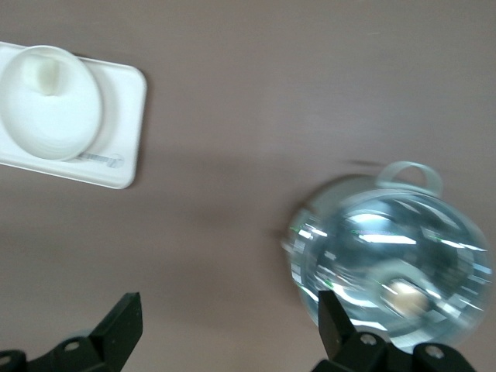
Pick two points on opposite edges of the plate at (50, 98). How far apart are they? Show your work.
Actual size ≈ 20.1 cm
Edge pixels: (51, 46), (51, 159)
Size in the image = 159 - 46 = 113 px
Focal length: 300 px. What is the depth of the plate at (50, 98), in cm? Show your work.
Distance from the camera = focal length · actual size / size in the image = 300 · 20.1 / 113 = 53.4 cm
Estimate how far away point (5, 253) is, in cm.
61.6
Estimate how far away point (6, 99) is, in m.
0.553
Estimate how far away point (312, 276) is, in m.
0.422
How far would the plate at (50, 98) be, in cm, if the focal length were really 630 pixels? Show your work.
Distance from the camera = focal length · actual size / size in the image = 630 · 20.1 / 113 = 112.1 cm
